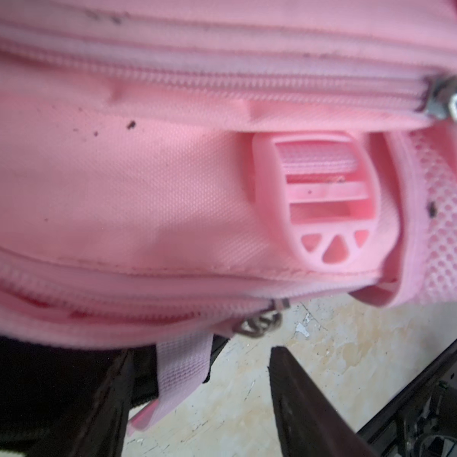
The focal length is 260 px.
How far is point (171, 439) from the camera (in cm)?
17.3
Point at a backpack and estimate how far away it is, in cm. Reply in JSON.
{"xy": [107, 175], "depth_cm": 7.5}
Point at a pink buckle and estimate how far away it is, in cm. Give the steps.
Location: (318, 189)
Edges: (256, 203), (379, 200)
Apparent size = √((379 − 256)² + (203 − 200)²) = 123 px
True size ≈ 3.7 cm
Depth = focal length × true size / apparent size = 260 × 3.7 / 123 = 7.8 cm
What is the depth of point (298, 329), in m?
0.235
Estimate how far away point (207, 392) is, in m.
0.186
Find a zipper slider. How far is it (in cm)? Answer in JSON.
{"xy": [455, 94], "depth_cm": 6.9}
